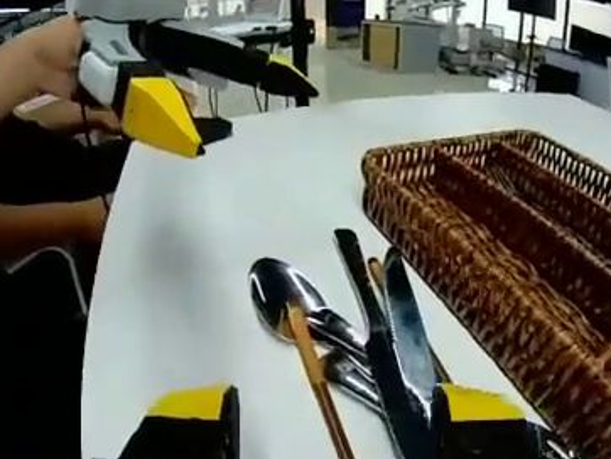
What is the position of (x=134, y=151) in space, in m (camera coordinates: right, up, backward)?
(-0.272, 0.123, -0.510)

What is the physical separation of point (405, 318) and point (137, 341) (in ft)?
0.573

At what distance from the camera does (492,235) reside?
0.275 metres

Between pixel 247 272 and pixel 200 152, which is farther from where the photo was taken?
pixel 247 272

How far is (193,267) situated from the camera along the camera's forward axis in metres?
0.275

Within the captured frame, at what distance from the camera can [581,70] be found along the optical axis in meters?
2.762

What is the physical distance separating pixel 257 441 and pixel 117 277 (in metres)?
0.186

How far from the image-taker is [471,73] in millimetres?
4323

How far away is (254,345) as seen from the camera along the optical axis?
21.0cm

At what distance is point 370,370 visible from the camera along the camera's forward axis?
18.5cm

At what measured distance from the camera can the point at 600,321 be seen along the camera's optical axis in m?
0.177

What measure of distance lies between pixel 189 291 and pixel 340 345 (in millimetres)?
119

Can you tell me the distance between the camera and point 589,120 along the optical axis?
597 millimetres

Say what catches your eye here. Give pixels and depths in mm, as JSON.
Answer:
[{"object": "wood-handled spoon", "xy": [333, 422], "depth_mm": 163}, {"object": "knife", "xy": [404, 360], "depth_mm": 183}]

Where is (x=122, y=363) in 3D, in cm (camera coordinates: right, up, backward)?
(-11.9, -8.5, -19.7)

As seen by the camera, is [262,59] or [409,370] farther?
[262,59]

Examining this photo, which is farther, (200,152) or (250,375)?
(250,375)

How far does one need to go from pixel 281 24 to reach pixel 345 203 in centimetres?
42.1
